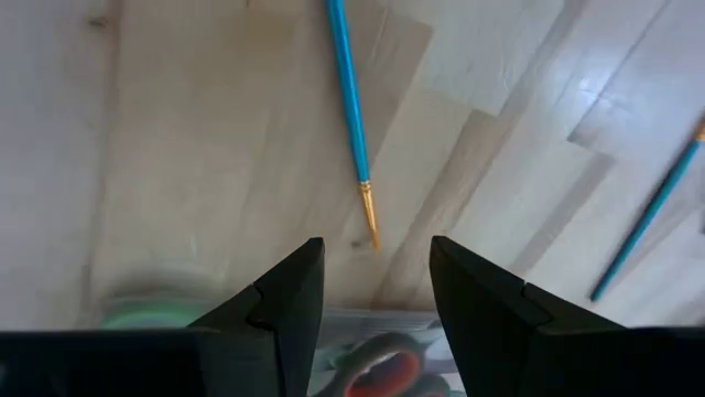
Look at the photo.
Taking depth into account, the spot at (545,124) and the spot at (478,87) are forty-two millimetres apart.
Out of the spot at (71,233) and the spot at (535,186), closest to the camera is the spot at (71,233).
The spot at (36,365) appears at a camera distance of thirty-six millimetres.
